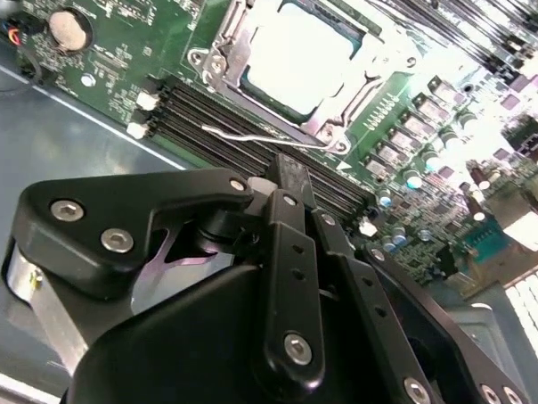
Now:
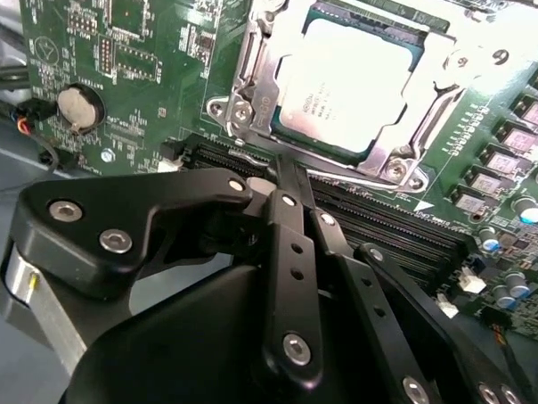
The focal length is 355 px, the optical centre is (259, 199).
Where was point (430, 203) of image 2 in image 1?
[349, 165]
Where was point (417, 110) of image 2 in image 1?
[350, 89]
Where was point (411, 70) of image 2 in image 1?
[350, 58]
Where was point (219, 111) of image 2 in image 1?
[198, 60]
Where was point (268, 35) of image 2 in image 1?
[250, 6]
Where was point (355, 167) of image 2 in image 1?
[299, 126]
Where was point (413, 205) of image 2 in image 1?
[336, 164]
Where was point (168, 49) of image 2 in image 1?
out of view
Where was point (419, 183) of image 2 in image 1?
[343, 147]
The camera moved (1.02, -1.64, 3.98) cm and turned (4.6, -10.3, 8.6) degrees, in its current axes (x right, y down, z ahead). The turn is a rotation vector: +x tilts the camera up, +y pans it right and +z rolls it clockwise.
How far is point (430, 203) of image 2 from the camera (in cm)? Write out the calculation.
Match in image 1: (349, 165)
Lens distortion: small
Corrected for the turn = (349, 165) rotated by (-4.6, 10.3, -8.6) degrees = (415, 174)
Shift in y = 174 - 203 = -29 px
Pixels from centre = 174 - 199 = -25 px
Depth = (focal length × move down - pixels from centre × move ahead) / shift = (355 × (-1.64) - (-25) × 3.98) / (-29) = (-582.2 - (-99.5)) / (-29) = -482.7 / (-29) = 16.6 cm
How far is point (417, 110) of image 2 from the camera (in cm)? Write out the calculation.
Match in image 1: (350, 89)
Lens distortion: small
Corrected for the turn = (350, 89) rotated by (-4.6, 10.3, -8.6) degrees = (402, 96)
Shift in x = 402 - 417 = -15 px
Pixels from centre = 402 - 259 = 143 px
Depth = (focal length × move right - pixels from centre × move ahead) / shift = (355 × 1.02 - 143 × 3.98) / (-15) = (362.1 - 569.14) / (-15) = -207.04 / (-15) = 13.8 cm
